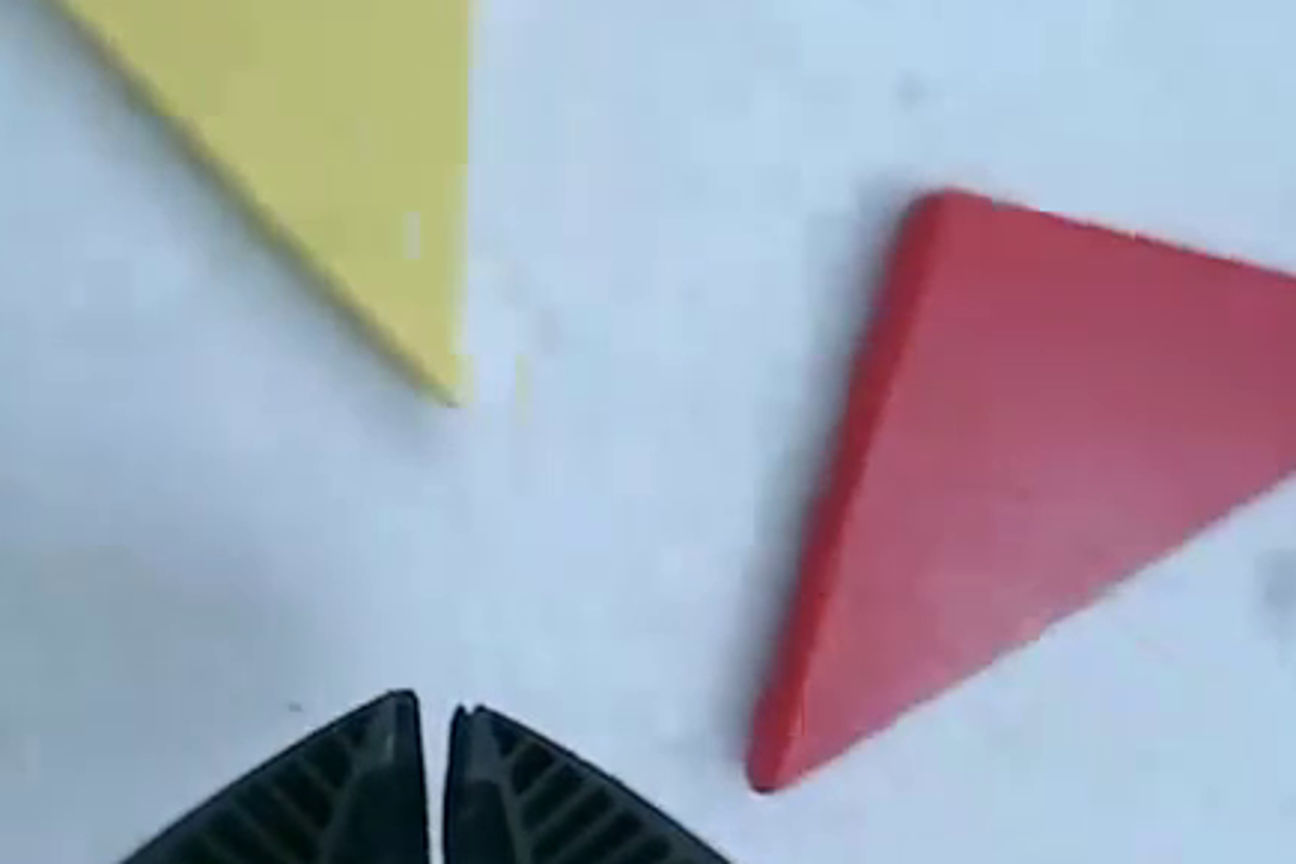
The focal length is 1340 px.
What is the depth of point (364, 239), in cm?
14.5
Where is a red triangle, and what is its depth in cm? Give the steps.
Position in the image: (1065, 457)
Edges: (894, 233), (1110, 586)
Apparent size = √((1110 - 894)² + (586 - 233)²) = 414 px
True size ≈ 4.8 cm
Depth = focal length · true size / apparent size = 1340 · 4.8 / 414 = 15.5 cm
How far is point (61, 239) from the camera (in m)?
0.145
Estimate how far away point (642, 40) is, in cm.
14.8
